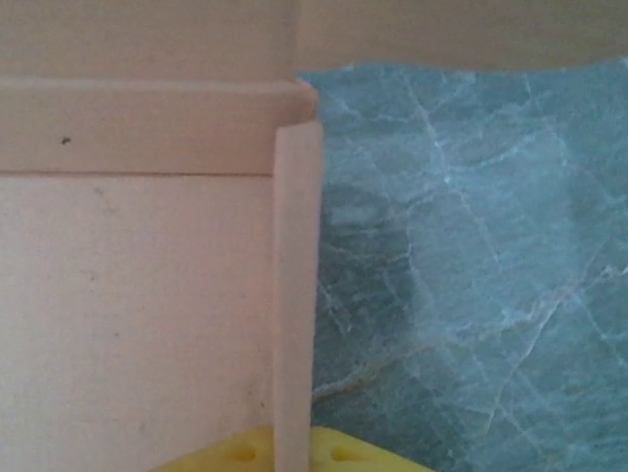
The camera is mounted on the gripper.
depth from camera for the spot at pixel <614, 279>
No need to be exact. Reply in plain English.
It's roughly 11 cm from the lens.

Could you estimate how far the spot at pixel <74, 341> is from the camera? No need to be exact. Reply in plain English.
I'd estimate 11 cm.

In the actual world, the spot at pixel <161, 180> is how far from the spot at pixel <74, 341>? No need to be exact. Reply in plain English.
It comes to 4 cm.

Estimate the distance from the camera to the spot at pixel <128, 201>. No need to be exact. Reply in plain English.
11 cm.

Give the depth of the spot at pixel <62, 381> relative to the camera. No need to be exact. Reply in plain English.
Looks like 10 cm.

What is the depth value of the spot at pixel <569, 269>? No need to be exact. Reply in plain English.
11 cm or so.

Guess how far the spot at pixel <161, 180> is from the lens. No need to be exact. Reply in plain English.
Its depth is about 11 cm.

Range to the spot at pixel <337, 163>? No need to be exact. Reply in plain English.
11 cm from the camera.

